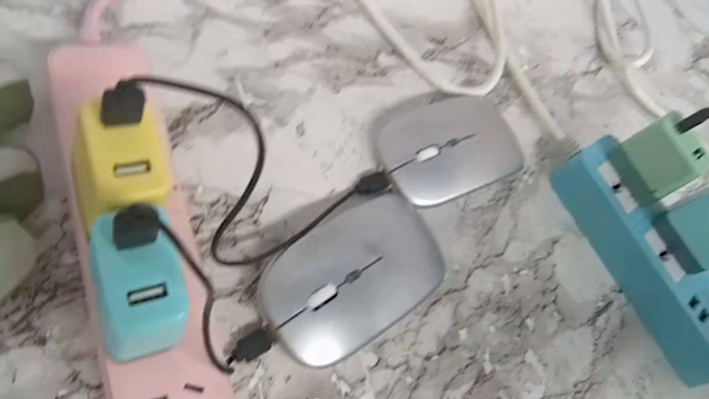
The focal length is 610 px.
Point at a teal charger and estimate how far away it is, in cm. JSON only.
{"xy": [140, 275], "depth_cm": 20.2}
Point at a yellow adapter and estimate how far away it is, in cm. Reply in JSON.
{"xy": [122, 172], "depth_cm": 21.4}
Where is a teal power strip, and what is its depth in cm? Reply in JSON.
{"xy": [688, 312], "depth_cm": 38.6}
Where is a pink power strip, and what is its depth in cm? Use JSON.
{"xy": [171, 396], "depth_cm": 23.4}
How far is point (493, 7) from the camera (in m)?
0.459
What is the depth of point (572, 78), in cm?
49.6
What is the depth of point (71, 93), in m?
0.270
